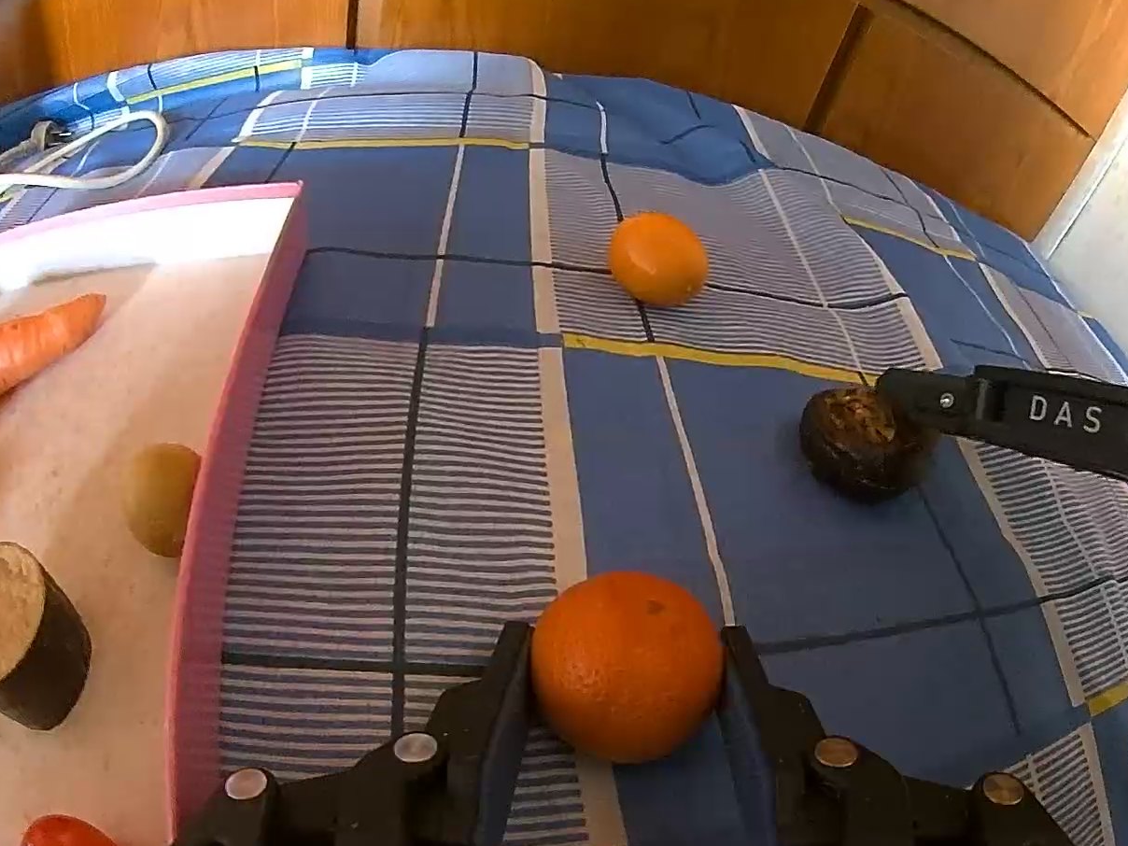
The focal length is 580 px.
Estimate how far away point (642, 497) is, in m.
0.154
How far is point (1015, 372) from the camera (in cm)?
11.0
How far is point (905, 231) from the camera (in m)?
0.335
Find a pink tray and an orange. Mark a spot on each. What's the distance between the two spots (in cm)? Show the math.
Pink tray: pixel (230, 437), depth ≈ 10.9 cm
Orange: pixel (627, 666), depth ≈ 9.7 cm
Gap across the image ≈ 10.0 cm
Depth gap = 10.9 - 9.7 = 1.2 cm
Total distance = √(gap across the image² + depth gap²) = √(10.0² + 1.2²) = 10.1 cm
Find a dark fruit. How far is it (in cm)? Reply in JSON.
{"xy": [860, 446], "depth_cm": 16.5}
